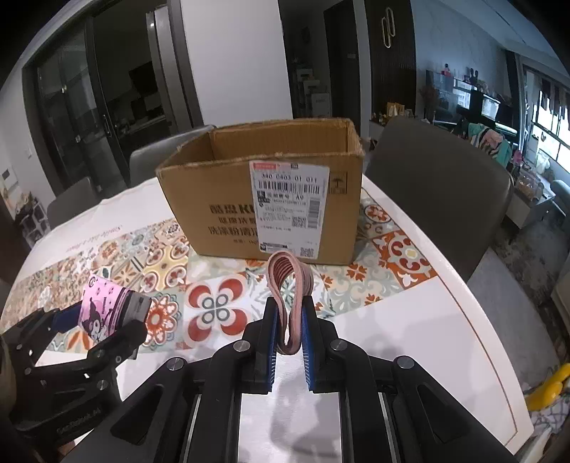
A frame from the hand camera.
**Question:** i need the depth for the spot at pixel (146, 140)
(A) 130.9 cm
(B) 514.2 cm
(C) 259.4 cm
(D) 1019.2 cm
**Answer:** C

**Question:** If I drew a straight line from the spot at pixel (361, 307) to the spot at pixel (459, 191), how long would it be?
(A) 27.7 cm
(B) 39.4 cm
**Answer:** A

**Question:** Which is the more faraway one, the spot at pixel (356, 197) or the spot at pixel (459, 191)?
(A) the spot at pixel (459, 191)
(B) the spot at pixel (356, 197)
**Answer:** A

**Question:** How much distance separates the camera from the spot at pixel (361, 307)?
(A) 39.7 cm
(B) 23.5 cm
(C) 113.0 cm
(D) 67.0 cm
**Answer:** B

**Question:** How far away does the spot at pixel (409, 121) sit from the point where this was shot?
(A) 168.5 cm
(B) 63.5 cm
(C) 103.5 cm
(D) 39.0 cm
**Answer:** D

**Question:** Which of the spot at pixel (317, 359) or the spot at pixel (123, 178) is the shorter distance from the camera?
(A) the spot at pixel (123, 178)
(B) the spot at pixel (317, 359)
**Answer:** B

